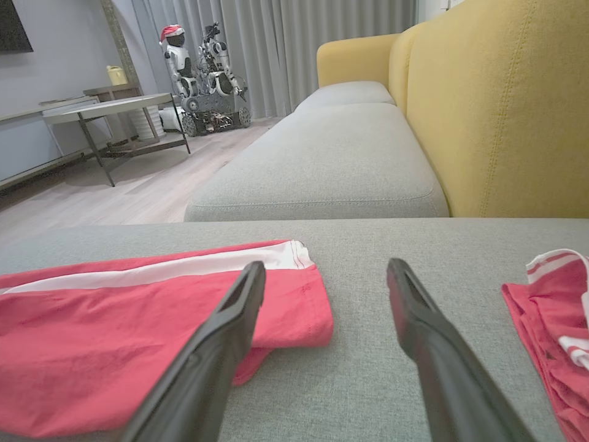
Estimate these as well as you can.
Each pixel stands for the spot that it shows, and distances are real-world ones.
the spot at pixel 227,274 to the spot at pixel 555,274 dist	27.2 cm
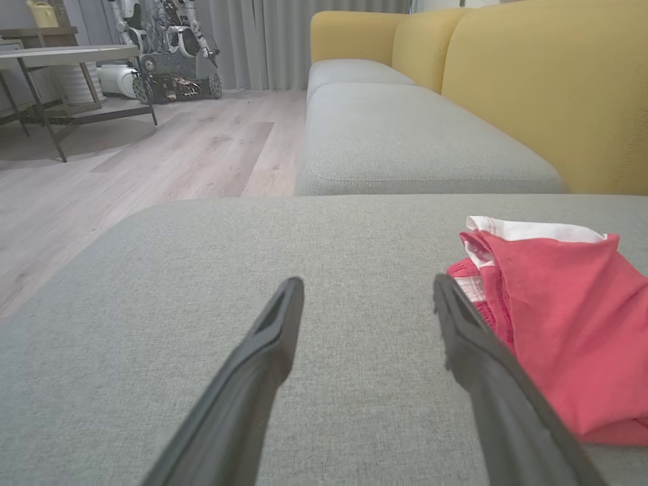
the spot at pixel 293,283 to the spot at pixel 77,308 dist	28.9 cm
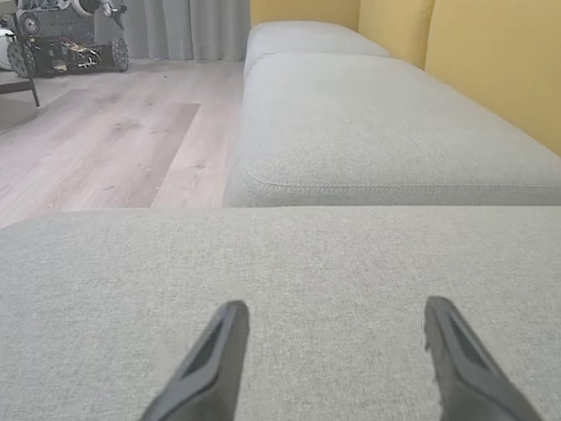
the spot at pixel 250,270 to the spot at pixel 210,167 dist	131.6 cm
